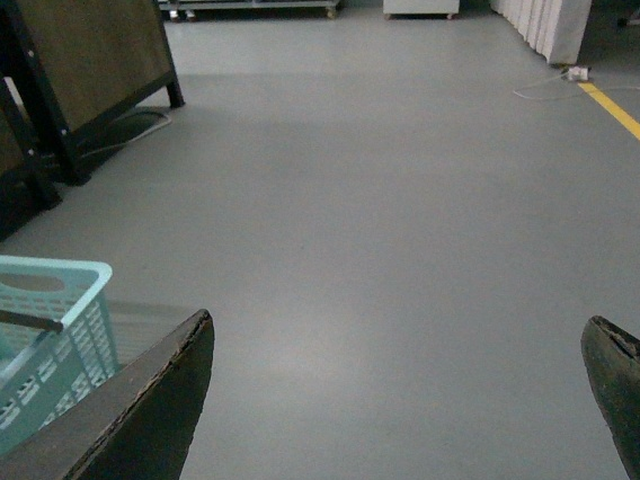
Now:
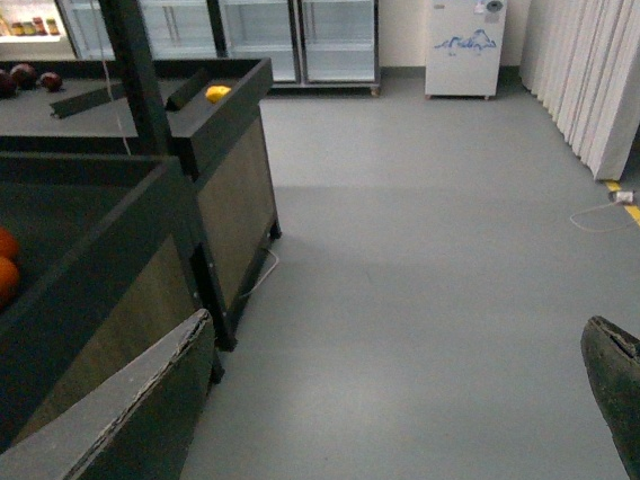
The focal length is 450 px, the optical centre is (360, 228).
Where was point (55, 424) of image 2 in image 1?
on the gripper
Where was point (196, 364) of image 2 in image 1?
on the gripper
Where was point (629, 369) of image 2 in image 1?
on the gripper
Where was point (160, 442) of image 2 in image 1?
on the gripper
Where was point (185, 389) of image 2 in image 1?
on the gripper
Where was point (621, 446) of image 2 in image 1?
on the gripper
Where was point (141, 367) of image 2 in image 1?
on the gripper
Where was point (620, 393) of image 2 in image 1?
on the gripper
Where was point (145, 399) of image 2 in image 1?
on the gripper
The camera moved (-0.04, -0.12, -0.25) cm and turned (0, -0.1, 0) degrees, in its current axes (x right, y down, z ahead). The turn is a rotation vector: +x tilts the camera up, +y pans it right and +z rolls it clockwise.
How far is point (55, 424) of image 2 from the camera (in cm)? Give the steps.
In image 1: it moves with the camera, so can't triangulate
Depth ~ 6.6 cm
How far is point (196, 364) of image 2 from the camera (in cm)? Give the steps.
In image 1: it moves with the camera, so can't triangulate
Depth ~ 8.9 cm
